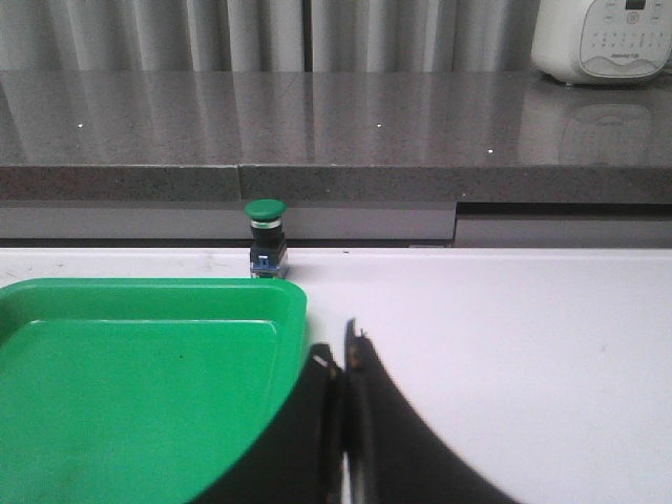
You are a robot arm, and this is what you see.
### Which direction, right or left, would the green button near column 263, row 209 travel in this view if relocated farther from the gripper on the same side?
left

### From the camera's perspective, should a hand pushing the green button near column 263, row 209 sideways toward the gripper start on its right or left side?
left

